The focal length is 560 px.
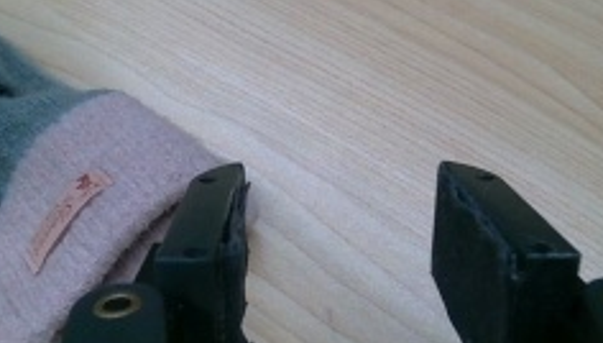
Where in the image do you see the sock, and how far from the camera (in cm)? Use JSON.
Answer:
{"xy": [75, 208], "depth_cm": 15.8}

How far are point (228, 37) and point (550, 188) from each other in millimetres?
138

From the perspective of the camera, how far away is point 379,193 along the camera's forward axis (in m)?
0.20

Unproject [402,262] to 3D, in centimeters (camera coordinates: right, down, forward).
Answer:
(3.3, 3.0, 18.4)

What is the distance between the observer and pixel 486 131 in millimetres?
209

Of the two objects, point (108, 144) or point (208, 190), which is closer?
point (208, 190)

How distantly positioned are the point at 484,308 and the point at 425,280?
0.10 metres

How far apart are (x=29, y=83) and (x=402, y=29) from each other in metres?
0.15

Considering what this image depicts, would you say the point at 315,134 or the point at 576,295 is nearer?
the point at 576,295

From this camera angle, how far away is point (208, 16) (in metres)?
0.24

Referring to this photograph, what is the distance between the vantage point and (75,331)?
0.06 metres

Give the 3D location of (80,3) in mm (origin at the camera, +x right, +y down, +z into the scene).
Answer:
(-96, -73, 239)

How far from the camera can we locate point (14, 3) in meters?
0.24

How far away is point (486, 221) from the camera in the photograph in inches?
3.16

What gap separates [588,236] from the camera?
0.622 ft

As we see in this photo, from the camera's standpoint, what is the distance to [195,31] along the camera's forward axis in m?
0.23

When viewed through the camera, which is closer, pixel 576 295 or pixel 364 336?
pixel 576 295
